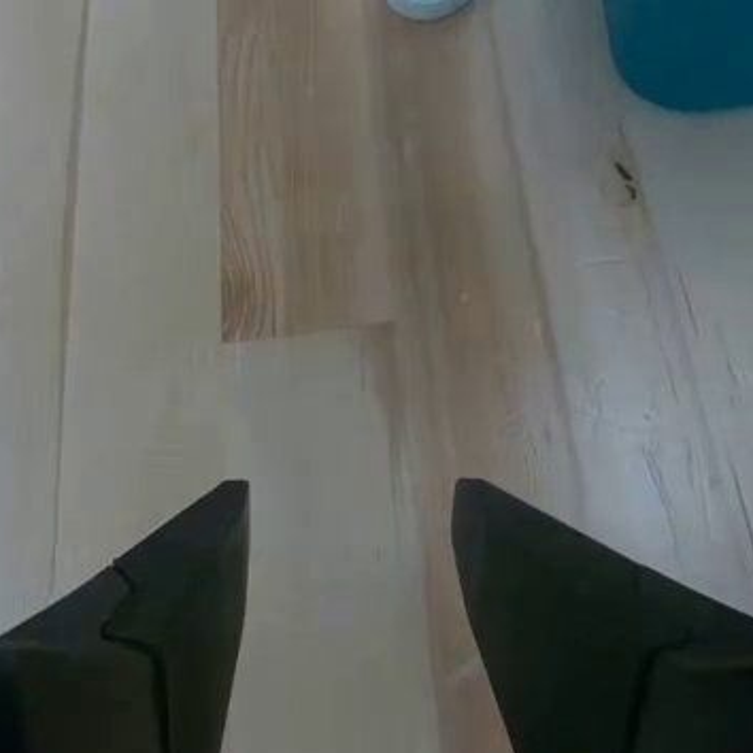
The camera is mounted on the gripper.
You're looking through the wrist camera. How would you move to aim straight at the teal basket seen at (x=713, y=54)?
=> right by 81 millimeters / up by 71 millimeters
Need depth of the teal basket seen at (x=713, y=54) from the camera.
=> around 149 millimeters
